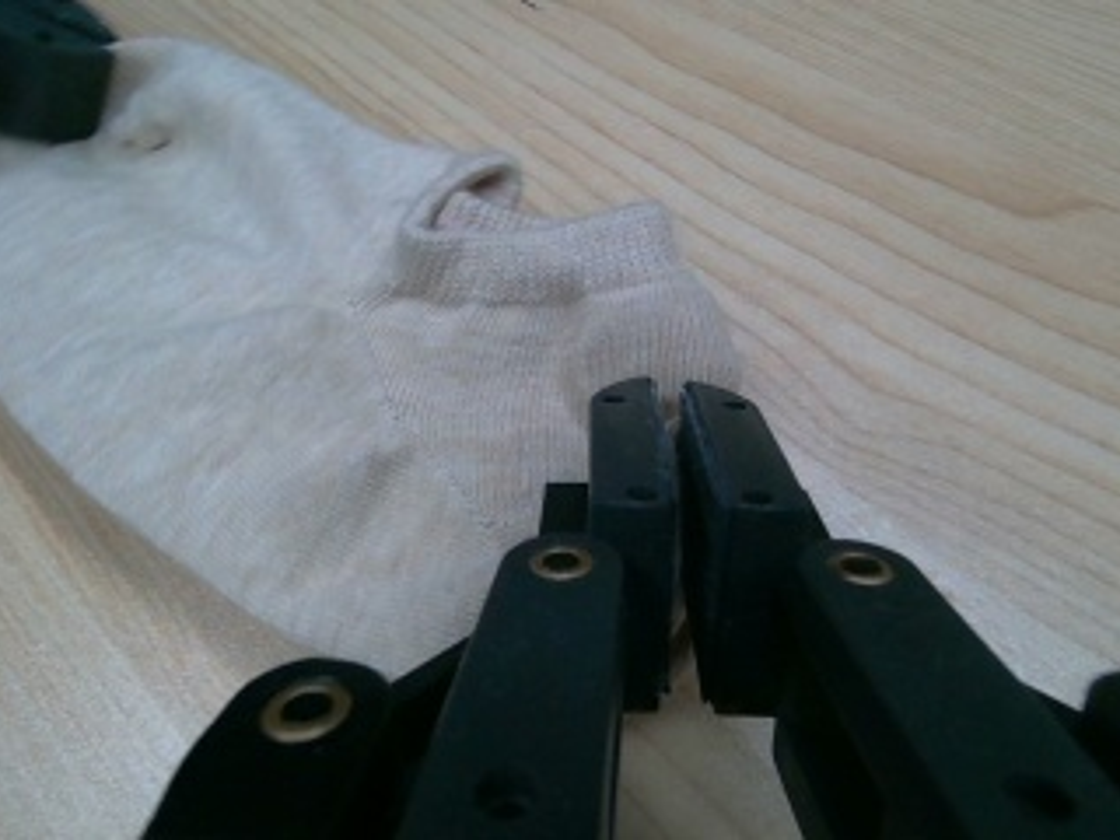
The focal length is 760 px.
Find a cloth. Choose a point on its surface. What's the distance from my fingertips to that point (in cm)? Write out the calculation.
Where the fingertips would meet: pixel (664, 464), depth ≈ 11.2 cm
Cloth: pixel (253, 295), depth ≈ 12.0 cm
Ahead = object depth - fingertip depth = 12.0 - 11.2 = 0.8 cm
Right of the fingertips ≈ -6.4 cm
Down from the fingertips ≈ -2.6 cm
Total distance = √(ahead² + right² + down²) = √(0.8² + (-6.4)² + (-2.6)²) = 7.0 cm
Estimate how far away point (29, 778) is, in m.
0.099
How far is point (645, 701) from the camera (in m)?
0.084
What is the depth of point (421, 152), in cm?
13.7
